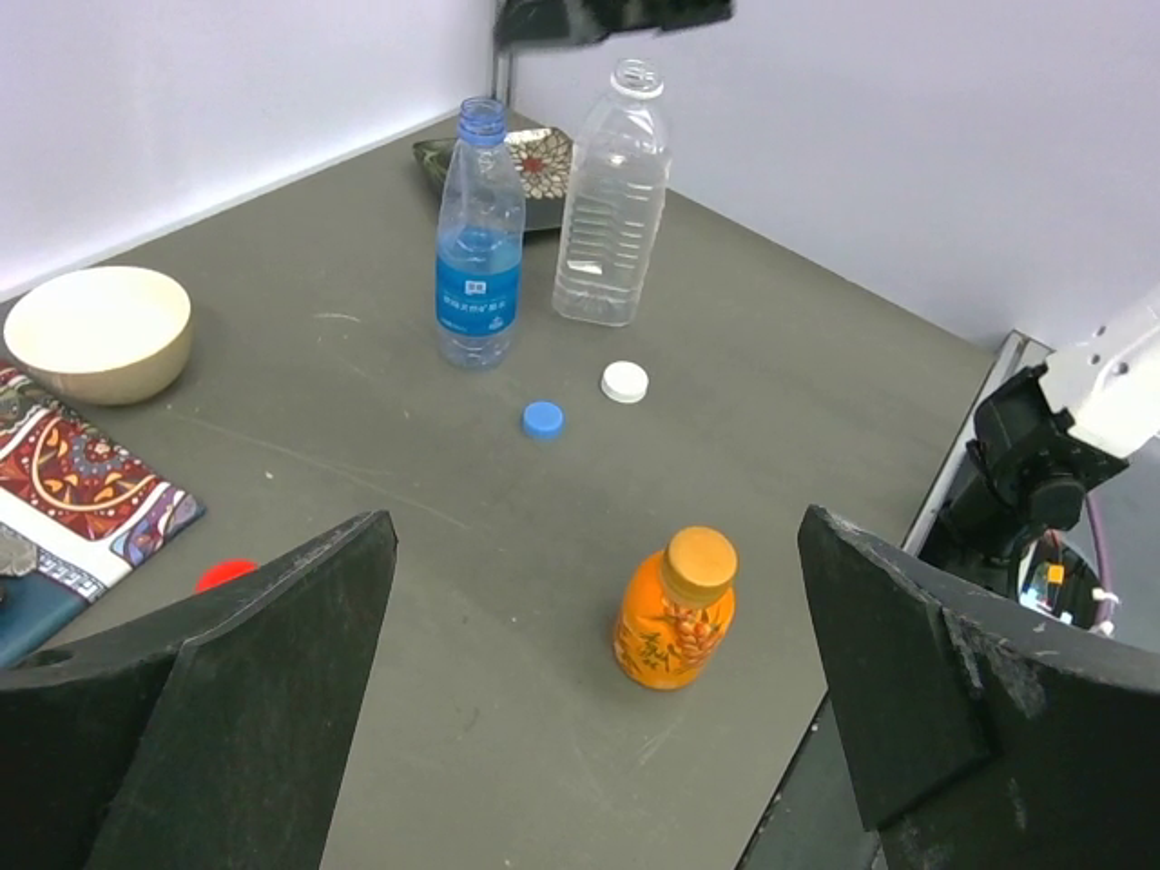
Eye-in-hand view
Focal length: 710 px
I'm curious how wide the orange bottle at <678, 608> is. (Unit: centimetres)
~5.9 centimeters
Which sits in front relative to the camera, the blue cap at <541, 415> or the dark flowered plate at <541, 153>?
the blue cap
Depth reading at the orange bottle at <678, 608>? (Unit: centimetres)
~39.2 centimeters
